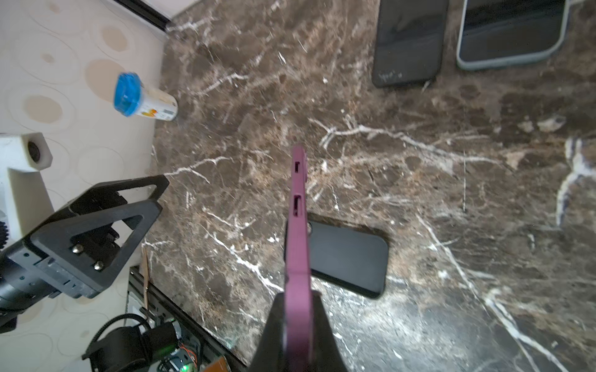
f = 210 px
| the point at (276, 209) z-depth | 35.0cm. |
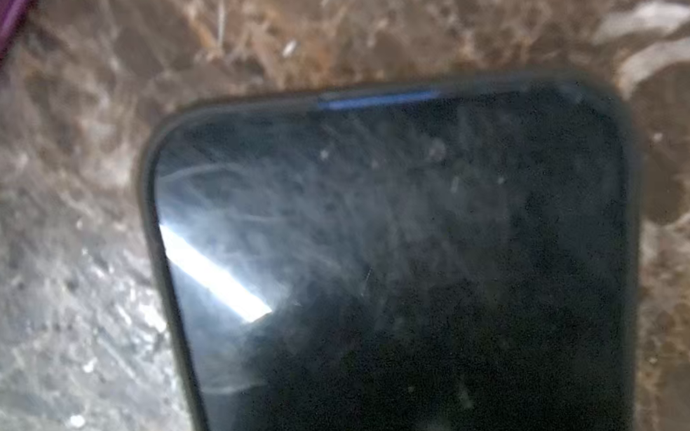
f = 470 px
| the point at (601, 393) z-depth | 6.8cm. |
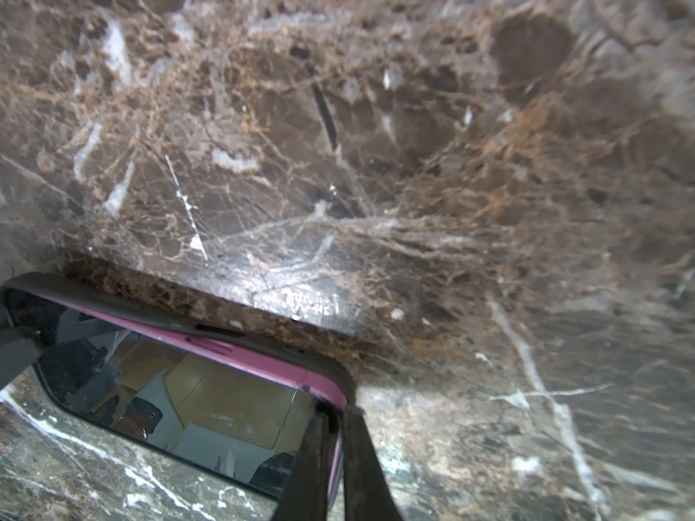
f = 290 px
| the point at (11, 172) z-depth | 11.0cm. |
